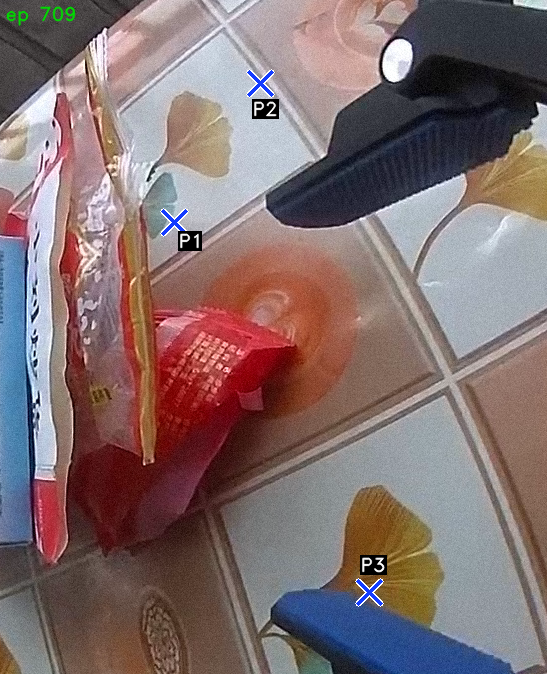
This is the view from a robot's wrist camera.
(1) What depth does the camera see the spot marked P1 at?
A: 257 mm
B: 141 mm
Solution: A
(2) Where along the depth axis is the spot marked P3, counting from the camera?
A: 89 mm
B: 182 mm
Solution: B
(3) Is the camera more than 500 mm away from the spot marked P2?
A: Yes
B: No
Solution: B
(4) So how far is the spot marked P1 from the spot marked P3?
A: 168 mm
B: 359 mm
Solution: A
